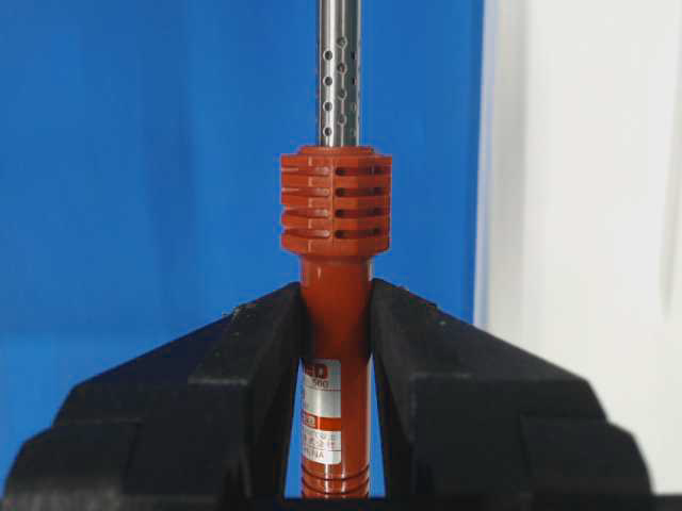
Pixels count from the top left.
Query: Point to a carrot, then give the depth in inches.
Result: I don't see any carrot in this image.
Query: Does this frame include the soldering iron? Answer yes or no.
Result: yes
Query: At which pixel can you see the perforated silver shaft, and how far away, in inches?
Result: (339, 64), 6 inches
